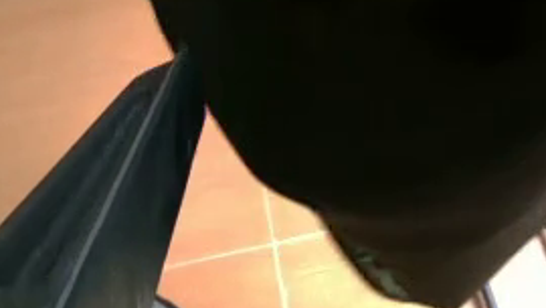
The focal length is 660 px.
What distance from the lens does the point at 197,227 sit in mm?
1319

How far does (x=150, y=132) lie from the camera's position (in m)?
0.159

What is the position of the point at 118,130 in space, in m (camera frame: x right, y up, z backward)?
(-0.034, 0.006, -0.157)

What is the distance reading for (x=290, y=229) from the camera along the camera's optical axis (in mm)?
1290

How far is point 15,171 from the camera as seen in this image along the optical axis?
1.430 meters

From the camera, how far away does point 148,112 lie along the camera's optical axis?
0.162 metres

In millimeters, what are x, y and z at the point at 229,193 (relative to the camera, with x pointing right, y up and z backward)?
(-80, -77, -1348)

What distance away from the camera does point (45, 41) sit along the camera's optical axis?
161.9 centimetres

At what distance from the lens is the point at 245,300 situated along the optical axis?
1.227 meters

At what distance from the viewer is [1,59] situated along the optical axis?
1601 mm

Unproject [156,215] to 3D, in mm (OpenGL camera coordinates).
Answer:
(-26, -14, -161)

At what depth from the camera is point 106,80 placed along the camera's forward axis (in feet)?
5.027
